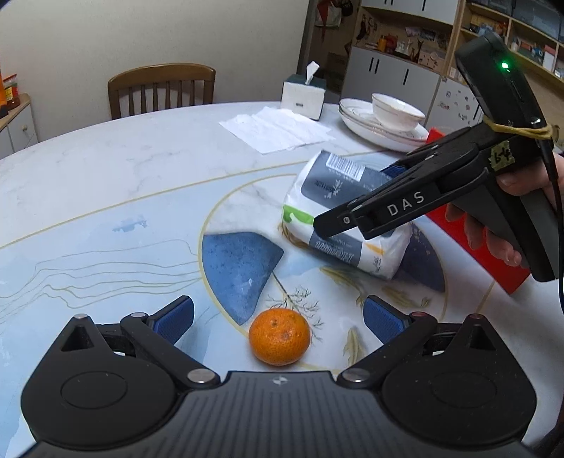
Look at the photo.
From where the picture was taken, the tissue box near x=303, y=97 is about 47.6 cm away.
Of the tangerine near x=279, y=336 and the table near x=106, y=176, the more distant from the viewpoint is the table.
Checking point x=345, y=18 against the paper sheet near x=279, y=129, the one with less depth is the paper sheet near x=279, y=129.
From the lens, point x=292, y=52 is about 110.5 cm away.
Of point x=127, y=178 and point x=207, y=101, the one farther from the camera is point x=207, y=101.
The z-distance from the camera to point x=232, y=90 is 110.5 cm.
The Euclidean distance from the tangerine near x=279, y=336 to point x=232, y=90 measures 123.8 cm.
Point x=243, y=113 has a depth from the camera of 47.8 cm.
